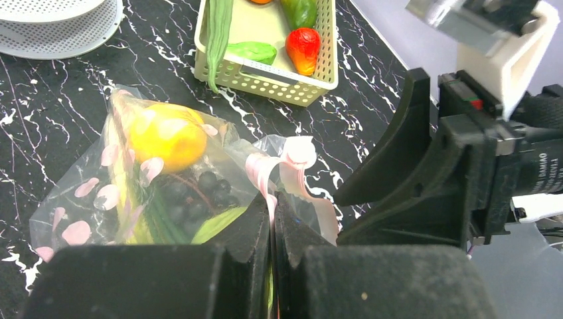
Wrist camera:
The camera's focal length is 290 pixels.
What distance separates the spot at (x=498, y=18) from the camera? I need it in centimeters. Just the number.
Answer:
12.1
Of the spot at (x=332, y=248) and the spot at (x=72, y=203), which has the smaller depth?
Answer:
spot at (x=332, y=248)
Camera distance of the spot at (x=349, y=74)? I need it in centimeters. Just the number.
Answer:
56.2
